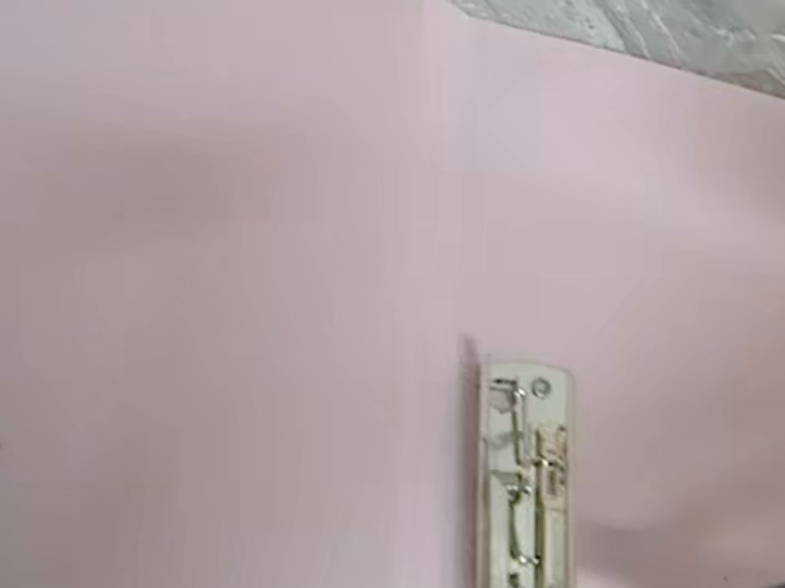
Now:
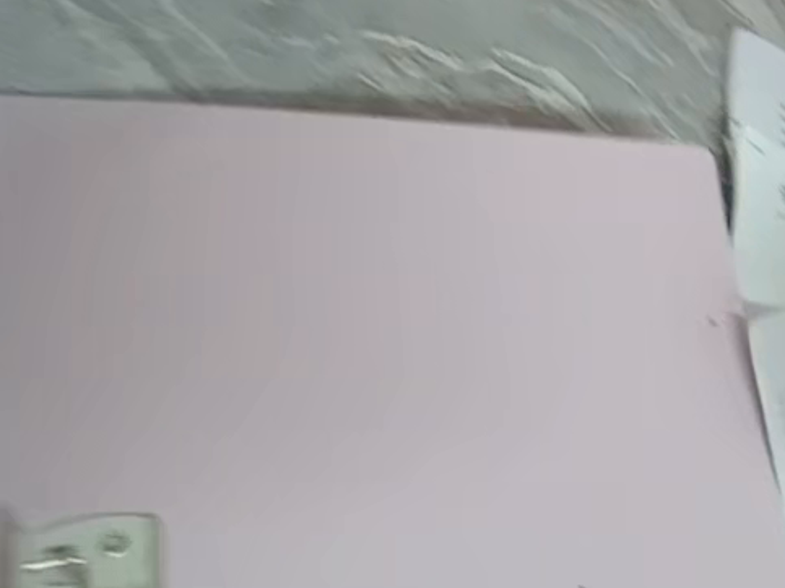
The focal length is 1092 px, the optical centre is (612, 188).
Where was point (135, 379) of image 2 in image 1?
[588, 272]
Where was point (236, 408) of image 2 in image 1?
[660, 317]
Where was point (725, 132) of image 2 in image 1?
out of view
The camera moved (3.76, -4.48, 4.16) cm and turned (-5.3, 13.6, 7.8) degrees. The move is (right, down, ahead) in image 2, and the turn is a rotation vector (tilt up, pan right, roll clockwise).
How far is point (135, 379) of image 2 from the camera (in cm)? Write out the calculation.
Match in image 1: (588, 272)
Lens distortion: small, but non-square pixels can throw off triangulation
Depth ~ 27.4 cm
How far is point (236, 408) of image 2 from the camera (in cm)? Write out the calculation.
Match in image 1: (660, 317)
Lens distortion: small, but non-square pixels can throw off triangulation
Depth ~ 28.8 cm
